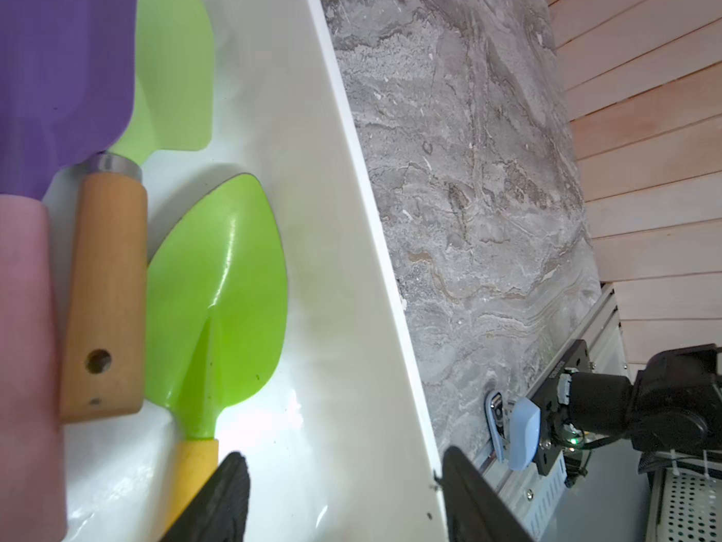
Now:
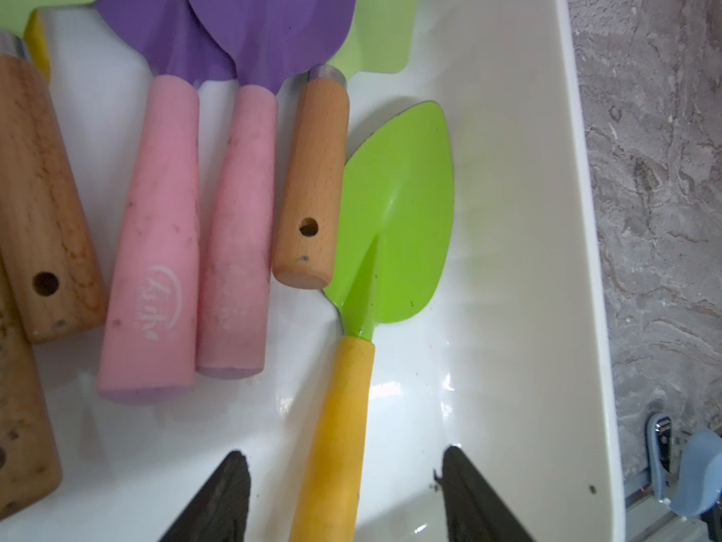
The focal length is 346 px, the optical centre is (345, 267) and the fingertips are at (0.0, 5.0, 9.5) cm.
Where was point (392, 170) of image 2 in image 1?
[215, 249]
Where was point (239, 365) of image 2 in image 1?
out of view
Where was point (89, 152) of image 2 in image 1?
out of view
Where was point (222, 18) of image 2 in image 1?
out of view
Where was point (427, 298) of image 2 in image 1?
[272, 368]
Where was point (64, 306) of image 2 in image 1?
out of view
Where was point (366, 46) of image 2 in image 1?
[161, 122]
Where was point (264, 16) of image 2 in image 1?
[10, 105]
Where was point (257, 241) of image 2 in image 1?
[30, 391]
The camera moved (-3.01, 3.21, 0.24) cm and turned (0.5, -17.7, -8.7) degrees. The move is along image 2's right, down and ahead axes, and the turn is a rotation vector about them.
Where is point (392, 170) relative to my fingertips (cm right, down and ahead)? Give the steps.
Same point in image 1: (215, 249)
Lens distortion: small
With the camera's turn undone = (215, 249) rotated by (-0.5, 17.7, 8.7) degrees = (331, 243)
Parallax in y = 243 − 170 = 73 px
Pixels from centre = 243 − 267 = -24 px
Depth = (focal length × move down − pixels from centre × move ahead) ÷ parallax = (346 × 3.21 − (-24) × 0.24) ÷ 73 = (1110.66 − (-5.76)) ÷ 73 = 1116.42 ÷ 73 = 15.3 cm
Right of the camera ≈ 2.1 cm
Down from the camera ≈ -4.0 cm
Offset = (right, down, depth) − fingertips = (2.1, -4.0, 15.3) − (0.0, 5.0, 9.5) = (2.1, -9.0, 5.8) cm
Would closing now pinch that exact spot? no
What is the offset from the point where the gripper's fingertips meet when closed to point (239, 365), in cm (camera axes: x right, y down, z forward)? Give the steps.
Same point in image 1: out of view, so can't triangulate
Estimated depth ≈ 11.4 cm
Right of the camera ≈ -3.5 cm
Down from the camera ≈ 3.0 cm
Offset = (right, down, depth) − fingertips = (-3.5, 3.0, 11.4) − (0.0, 5.0, 9.5) = (-3.5, -2.0, 1.9) cm
Would closing now pinch that exact spot? no
